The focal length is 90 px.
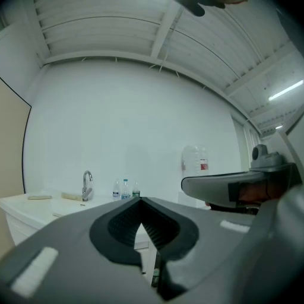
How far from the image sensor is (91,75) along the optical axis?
83.1 centimetres

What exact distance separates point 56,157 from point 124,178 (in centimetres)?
73.0

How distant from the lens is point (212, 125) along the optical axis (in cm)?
140.1

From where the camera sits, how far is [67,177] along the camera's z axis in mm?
604

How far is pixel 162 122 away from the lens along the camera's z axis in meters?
1.043

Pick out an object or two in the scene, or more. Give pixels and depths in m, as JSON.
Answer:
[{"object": "faucet", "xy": [85, 194], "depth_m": 0.566}]

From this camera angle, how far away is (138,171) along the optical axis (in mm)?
855

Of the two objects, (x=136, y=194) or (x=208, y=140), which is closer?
(x=136, y=194)

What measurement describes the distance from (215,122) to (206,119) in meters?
0.283

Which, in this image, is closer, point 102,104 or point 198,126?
point 102,104

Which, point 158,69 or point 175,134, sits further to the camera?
point 158,69

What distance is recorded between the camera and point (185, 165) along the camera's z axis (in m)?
0.927

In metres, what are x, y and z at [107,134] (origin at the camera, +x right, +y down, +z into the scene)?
(-0.438, -0.170, 0.804)

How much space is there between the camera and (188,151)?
0.912 m

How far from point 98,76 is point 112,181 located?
1367 millimetres

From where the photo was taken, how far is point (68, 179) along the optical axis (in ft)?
1.979

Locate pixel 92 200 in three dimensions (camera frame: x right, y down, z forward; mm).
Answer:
(-511, 432, 622)

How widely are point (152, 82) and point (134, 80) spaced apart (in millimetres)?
255
